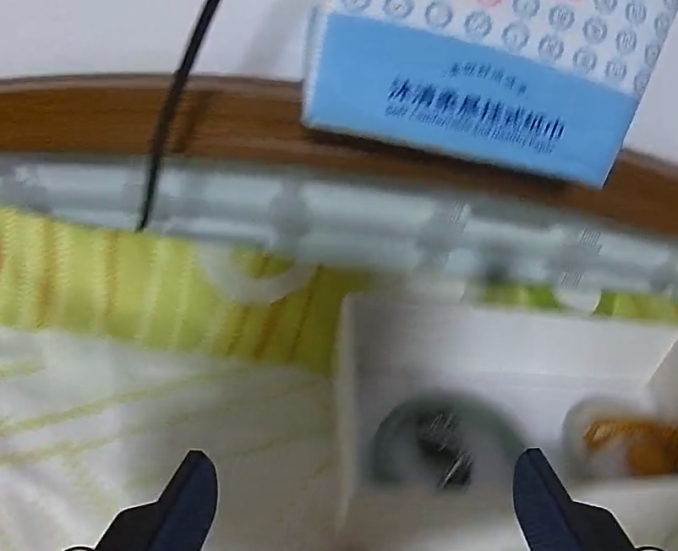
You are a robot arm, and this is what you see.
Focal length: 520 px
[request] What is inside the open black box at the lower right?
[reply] The box is white; it holds a greenish ring shape, something dark and shiny, and something orange.
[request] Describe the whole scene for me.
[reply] A gripper's two dark fingers reach in from the bottom edge, over a pale cloth with yellow-green stripes and an open box holding a few small items. Behind them are a blurry translucent strip and a curved brown wooden edge, with a printed package resting near the top. A thin dark cord hangs down on the left.
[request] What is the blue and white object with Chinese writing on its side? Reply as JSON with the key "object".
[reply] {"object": "pack of paper tissues"}
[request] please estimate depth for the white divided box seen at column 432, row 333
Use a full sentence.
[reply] The white divided box seen at column 432, row 333 appears at a camera distance of 0.228 metres.
